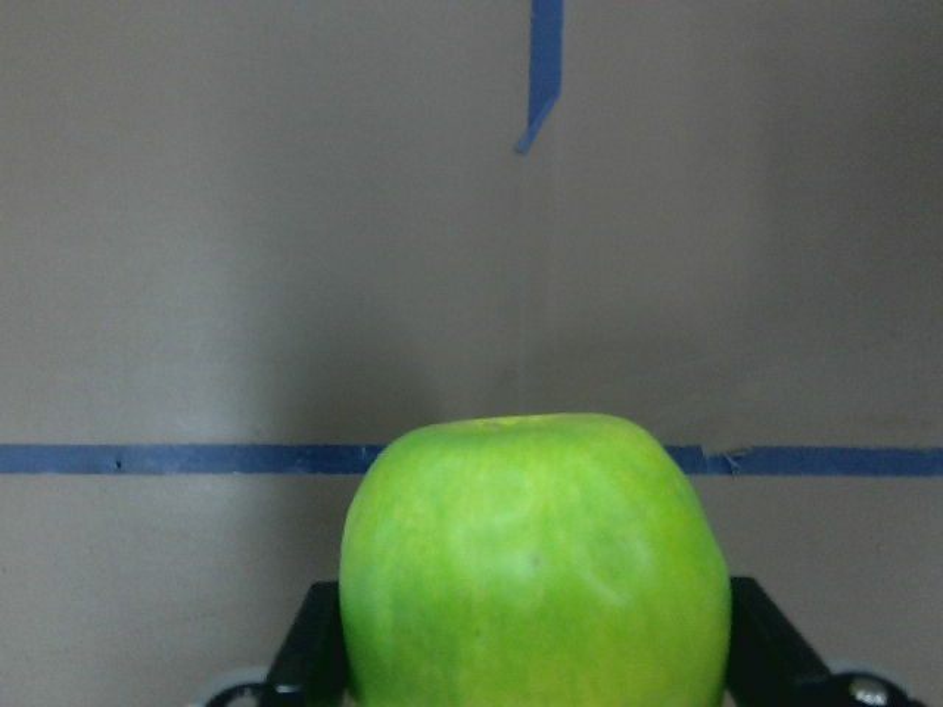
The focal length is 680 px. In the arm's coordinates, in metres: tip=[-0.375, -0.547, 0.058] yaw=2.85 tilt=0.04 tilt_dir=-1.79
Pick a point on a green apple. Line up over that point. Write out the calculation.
Green apple: at (532, 560)
Spot straight below the gripper: (528, 601)
Offset right in the picture ≈ -0.001 m
Offset up in the picture ≈ 0.024 m
Picture right, in the arm's axes = (cos(yaw), sin(yaw)) = (cos(2.85), sin(2.85)) = (-0.958, 0.287)
Picture up, in the arm's axes = (-sin(yaw), cos(yaw)) = (-0.287, -0.958)
Move = offset right · picture right + offset up · picture up = -0.001 · (-0.958, 0.287) + 0.024 · (-0.287, -0.958) = (-0.006, -0.023) m
New position = tip + move = (-0.375, -0.547) + (-0.006, -0.023) = (-0.381, -0.570) m
Distance to move = √((-0.006)² + (-0.023)²) = 0.024 m
Lined up before the move (within 0.02 m)? 0.024 ≥ 0.02, so no
